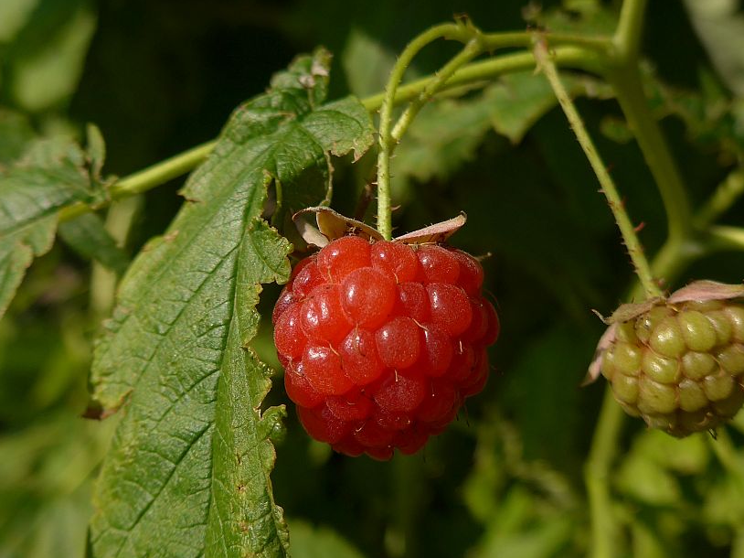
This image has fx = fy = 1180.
1. How wide do my fingers need to spread to hold the red raspberry @ (382,341)? No need to be exact.
Around 18 mm.
2. If you measured the thin green stem @ (374,101) with a tape, what would you get along its longest side? No need to be exact.
Around 51 mm.
3. Let me know the length of the raspberry stem @ (597,168). No need to be exact.
Around 23 mm.
